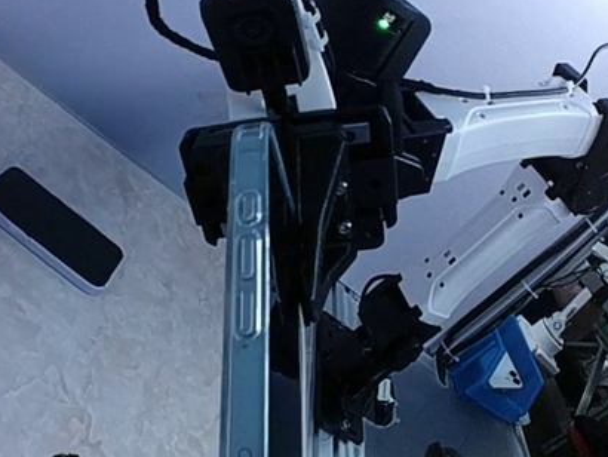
depth gap the spot at pixel (589,454) vs the spot at pixel (135,40) = 221.3 cm.
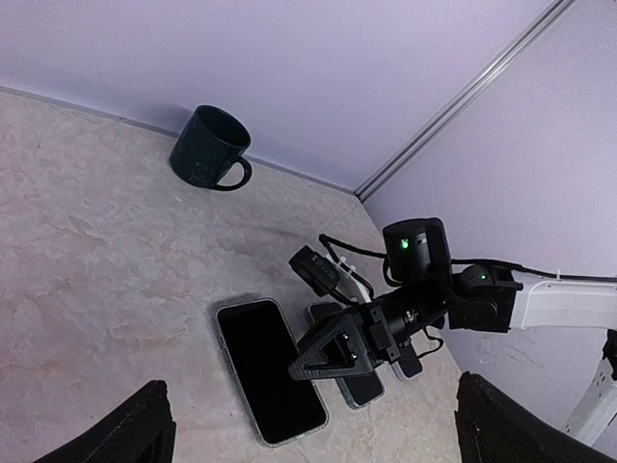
depth gap the spot at pixel (361,93) vs the spot at pixel (45,145) = 33.9 cm.
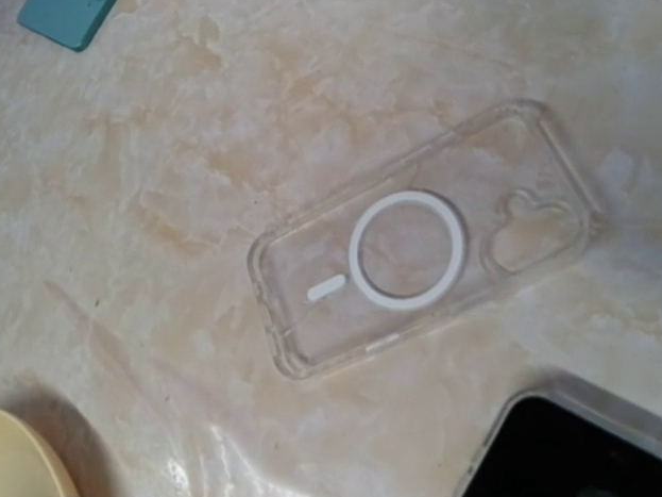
depth gap the spot at pixel (158,454) vs the spot at pixel (340,432) = 4.2 cm.
